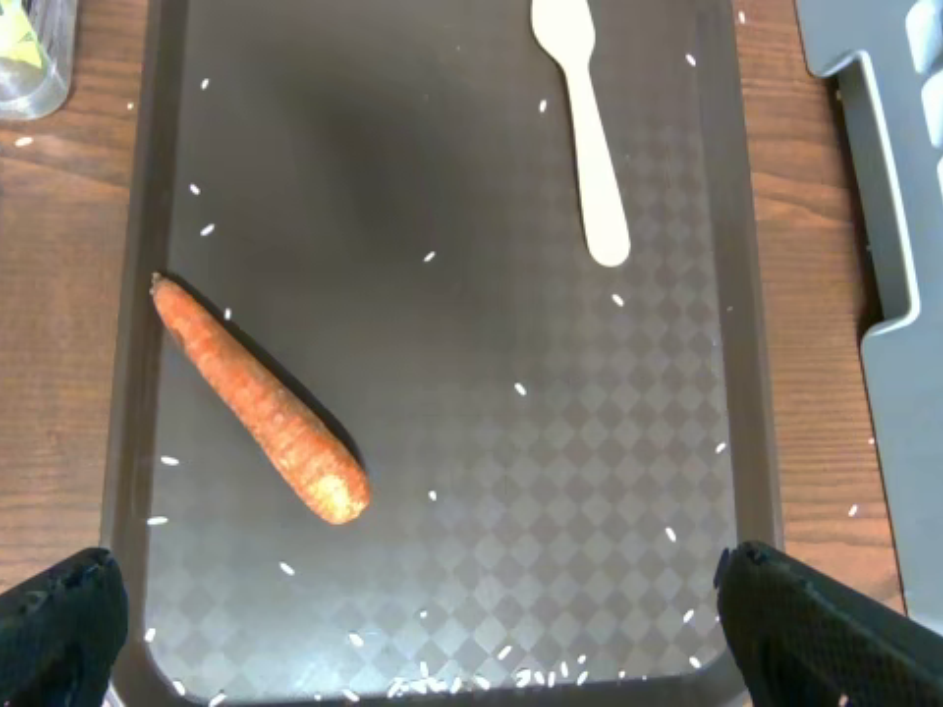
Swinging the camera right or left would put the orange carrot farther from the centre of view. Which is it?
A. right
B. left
A
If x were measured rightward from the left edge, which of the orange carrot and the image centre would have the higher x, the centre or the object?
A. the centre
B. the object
A
